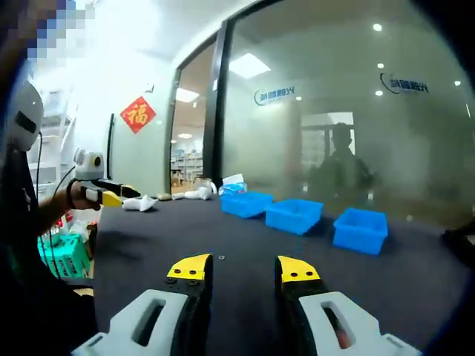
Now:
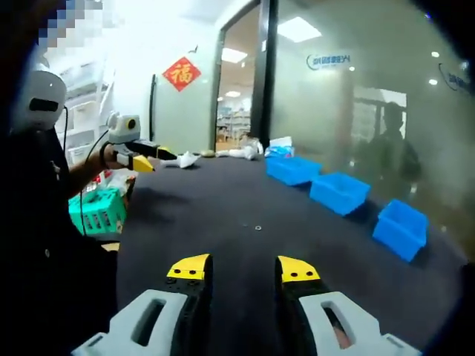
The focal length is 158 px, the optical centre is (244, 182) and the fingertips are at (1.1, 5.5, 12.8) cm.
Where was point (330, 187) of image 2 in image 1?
[285, 212]
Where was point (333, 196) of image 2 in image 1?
[289, 220]
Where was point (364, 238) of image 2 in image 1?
[326, 248]
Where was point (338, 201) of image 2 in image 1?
[294, 223]
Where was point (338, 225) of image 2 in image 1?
[297, 243]
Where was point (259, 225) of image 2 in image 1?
[222, 255]
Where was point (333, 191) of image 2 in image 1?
[288, 215]
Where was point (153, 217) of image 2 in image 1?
[121, 256]
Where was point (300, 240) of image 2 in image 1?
[264, 261]
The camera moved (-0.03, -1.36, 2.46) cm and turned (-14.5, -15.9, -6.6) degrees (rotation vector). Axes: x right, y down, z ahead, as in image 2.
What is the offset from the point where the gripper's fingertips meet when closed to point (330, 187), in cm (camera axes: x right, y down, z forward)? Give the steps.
Same point in image 1: (285, 212)
Lens distortion: too large to triangulate
Estimated depth ~ 31.4 cm
Right of the camera ~ 19.1 cm
Down from the camera ~ 1.0 cm
From the fingertips = (right, down, depth) - fingertips = (19.1, 1.0, 31.4) - (1.1, 5.5, 12.8) = (18.0, -4.5, 18.6) cm
Between the fingers? no
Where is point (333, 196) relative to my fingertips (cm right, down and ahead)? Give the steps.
Same point in image 1: (289, 220)
Lens distortion: too large to triangulate
Estimated depth ~ 30.8 cm
Right of the camera ~ 19.6 cm
Down from the camera ~ 3.1 cm
From the fingertips = (right, down, depth) - fingertips = (19.6, 3.1, 30.8) - (1.1, 5.5, 12.8) = (18.5, -2.4, 18.0) cm
Between the fingers? no
